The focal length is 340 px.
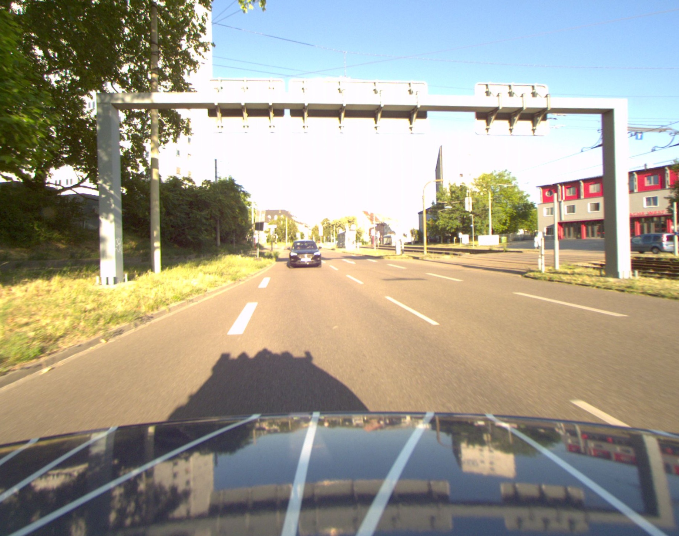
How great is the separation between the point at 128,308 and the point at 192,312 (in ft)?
4.83

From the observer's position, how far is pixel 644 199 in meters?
62.5

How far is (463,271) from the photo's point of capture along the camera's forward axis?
17139 millimetres

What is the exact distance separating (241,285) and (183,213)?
56.6ft

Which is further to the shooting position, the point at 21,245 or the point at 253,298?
the point at 21,245

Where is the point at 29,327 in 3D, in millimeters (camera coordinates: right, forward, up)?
(-5506, 5658, -1055)

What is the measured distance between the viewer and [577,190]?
7087 cm

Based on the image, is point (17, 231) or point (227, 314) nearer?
point (227, 314)

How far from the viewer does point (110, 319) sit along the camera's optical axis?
6.35 metres

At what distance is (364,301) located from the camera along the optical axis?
8958mm

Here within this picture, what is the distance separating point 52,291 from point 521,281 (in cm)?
1517

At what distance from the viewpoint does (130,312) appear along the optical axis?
6.86 meters

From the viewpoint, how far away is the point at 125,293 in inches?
357

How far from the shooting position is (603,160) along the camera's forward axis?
1169cm

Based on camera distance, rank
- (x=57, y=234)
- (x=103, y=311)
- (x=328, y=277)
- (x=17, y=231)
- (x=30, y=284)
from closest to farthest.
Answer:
(x=103, y=311)
(x=30, y=284)
(x=328, y=277)
(x=17, y=231)
(x=57, y=234)

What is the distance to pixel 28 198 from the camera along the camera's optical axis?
16393 mm

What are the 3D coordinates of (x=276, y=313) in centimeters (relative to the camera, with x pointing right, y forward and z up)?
(-153, 792, -105)

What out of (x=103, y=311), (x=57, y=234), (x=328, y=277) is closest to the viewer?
(x=103, y=311)

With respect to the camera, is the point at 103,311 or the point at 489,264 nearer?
the point at 103,311

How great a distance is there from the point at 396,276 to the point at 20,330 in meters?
11.8

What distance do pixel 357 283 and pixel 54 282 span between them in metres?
9.24

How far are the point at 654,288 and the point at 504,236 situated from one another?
2621 inches

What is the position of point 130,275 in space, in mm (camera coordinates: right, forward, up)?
(-7066, 10891, -254)
